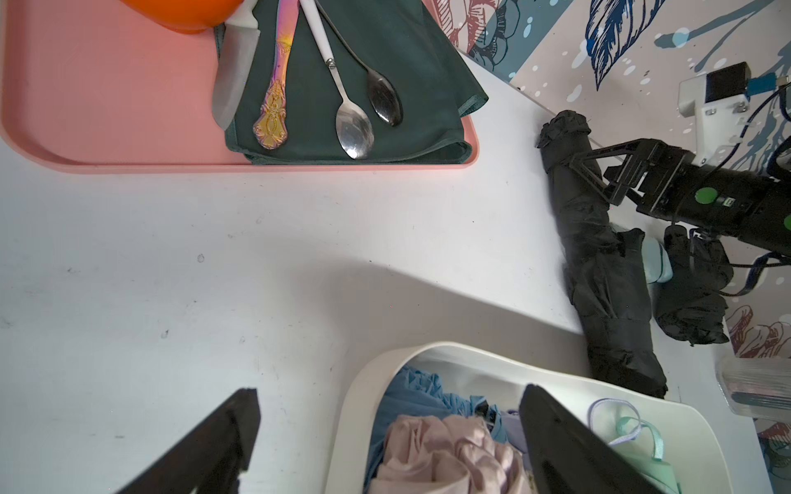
The along-axis distance from the fingertips to the green cloth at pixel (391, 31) works out to 0.32m.
In the photo, the pink tray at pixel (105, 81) is found to the left of the gripper.
The axial distance from the jaws to the pink tray is 0.16m.
According to the wrist camera, the green cloth sits relative to the claw's center line at 0.14m up.
Seen from the hand camera, aiming at the pink tray calls for a shift up.
